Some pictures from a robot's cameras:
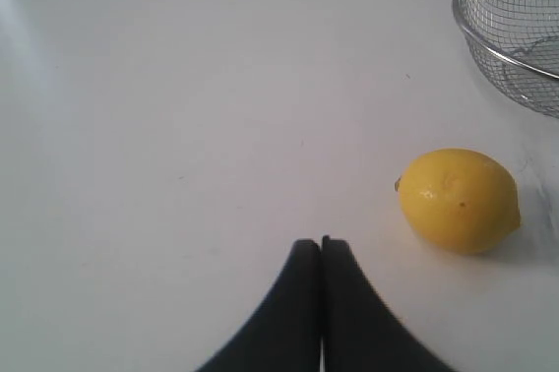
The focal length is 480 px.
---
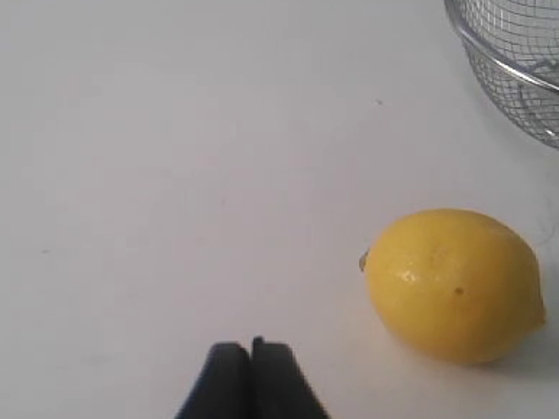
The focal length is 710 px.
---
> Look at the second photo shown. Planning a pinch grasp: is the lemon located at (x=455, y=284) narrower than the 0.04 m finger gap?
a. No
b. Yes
a
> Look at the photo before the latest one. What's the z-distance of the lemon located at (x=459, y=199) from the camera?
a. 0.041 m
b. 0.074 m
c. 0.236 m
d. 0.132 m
c
